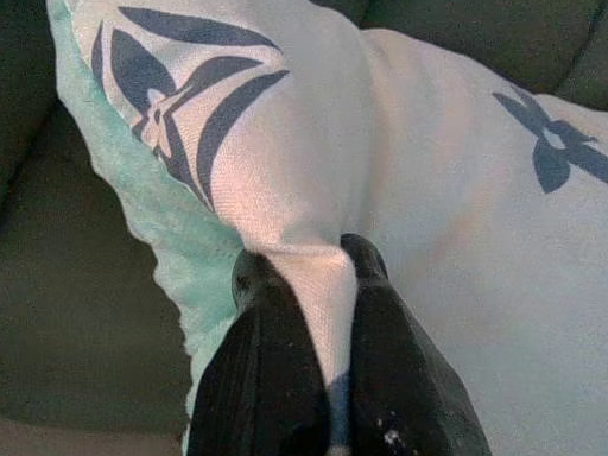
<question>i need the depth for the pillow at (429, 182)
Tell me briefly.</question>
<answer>The range from the camera to the pillow at (429, 182) is 127 mm.</answer>
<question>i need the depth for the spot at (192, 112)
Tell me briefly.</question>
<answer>The range from the camera to the spot at (192, 112) is 92 mm.</answer>
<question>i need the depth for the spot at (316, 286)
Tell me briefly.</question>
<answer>The range from the camera to the spot at (316, 286) is 71 mm.</answer>
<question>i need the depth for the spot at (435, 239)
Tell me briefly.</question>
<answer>The range from the camera to the spot at (435, 239) is 120 mm.</answer>
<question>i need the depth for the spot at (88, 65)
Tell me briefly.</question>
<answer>The range from the camera to the spot at (88, 65) is 116 mm.</answer>
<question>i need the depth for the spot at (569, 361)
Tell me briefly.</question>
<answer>The range from the camera to the spot at (569, 361) is 111 mm.</answer>
